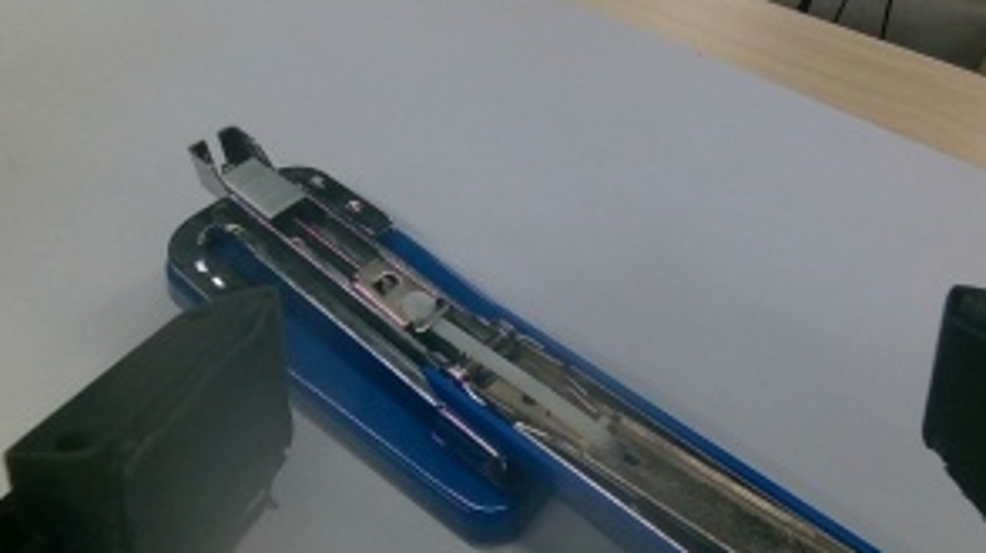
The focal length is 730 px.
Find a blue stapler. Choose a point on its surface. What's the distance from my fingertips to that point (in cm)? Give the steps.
Where the fingertips would meet: pixel (596, 312), depth ≈ 11.2 cm
Blue stapler: pixel (477, 413), depth ≈ 15.5 cm
Forward = object depth - fingertip depth = 15.5 - 11.2 = 4.3 cm
Right of the fingertips ≈ -2.2 cm
Down from the fingertips ≈ 2.4 cm
Total distance = sqrt(forward^2 + right^2 + down^2) = sqrt(4.3^2 + (-2.2)^2 + 2.4^2) = 5.4 cm
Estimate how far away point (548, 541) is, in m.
0.17
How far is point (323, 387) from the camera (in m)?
0.18
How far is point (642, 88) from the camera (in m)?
0.29
